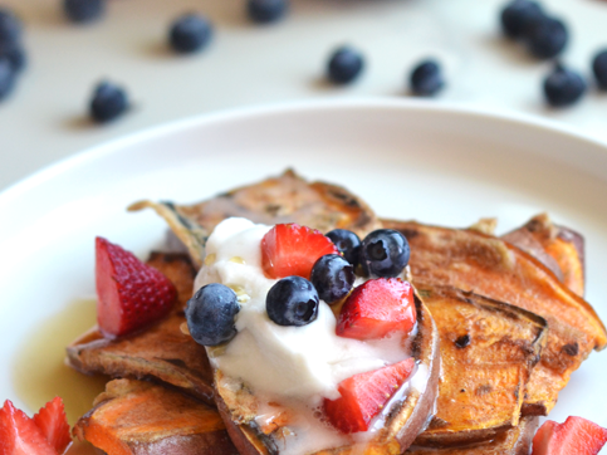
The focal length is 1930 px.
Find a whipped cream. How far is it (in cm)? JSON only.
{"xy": [280, 343], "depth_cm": 49.0}
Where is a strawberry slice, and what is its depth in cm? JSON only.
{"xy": [128, 289], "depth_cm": 53.8}
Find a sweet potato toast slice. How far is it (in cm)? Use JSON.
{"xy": [265, 209], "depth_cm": 57.9}
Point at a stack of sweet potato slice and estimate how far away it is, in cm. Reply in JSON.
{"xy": [471, 414], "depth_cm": 50.3}
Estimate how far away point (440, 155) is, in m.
0.646
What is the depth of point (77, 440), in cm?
51.0
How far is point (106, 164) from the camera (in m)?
0.625
